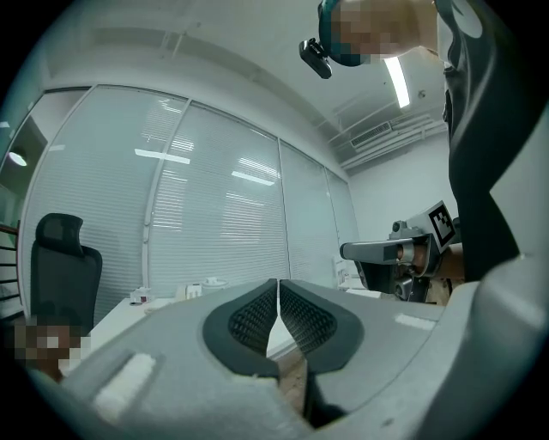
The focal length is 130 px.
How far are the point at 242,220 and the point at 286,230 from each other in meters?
0.46

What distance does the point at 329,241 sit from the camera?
169.5 cm

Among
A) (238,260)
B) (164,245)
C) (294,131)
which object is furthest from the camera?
(294,131)

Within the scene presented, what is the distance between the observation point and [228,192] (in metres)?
0.96

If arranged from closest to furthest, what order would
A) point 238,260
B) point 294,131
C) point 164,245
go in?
1. point 164,245
2. point 238,260
3. point 294,131

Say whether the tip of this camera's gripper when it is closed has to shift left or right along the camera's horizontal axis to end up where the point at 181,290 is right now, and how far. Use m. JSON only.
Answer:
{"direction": "left", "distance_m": 0.500}

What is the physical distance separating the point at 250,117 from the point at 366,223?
2819mm

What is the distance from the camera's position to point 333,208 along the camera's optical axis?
6.461 ft

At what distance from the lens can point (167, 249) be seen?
2.071ft

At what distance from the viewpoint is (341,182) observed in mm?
2495

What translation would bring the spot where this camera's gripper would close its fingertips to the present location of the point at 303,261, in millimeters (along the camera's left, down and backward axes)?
(-280, 396, -1187)

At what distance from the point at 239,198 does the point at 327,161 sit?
1.97 m

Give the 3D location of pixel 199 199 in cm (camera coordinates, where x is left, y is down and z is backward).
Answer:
(52.6, -13.0, -81.6)

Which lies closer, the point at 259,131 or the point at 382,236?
the point at 259,131

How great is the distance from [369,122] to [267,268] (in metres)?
3.32

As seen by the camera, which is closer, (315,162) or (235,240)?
(235,240)

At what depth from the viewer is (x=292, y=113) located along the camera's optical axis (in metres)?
1.89

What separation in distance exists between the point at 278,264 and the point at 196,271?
0.66 metres

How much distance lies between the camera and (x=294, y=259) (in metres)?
1.23

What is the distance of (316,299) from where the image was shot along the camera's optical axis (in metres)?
0.07

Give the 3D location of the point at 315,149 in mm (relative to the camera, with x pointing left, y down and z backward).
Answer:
(-675, -1171, -2009)

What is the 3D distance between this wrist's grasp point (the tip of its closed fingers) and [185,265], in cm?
83.3

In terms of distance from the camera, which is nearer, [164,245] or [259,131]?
[164,245]

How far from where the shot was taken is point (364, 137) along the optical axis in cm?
197.2

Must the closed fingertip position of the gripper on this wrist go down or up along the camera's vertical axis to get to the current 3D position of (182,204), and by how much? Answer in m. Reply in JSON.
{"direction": "up", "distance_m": 0.142}

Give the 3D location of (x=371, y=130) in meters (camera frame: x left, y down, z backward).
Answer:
(-1.788, -1.659, -1.821)

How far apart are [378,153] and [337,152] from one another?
96.0cm
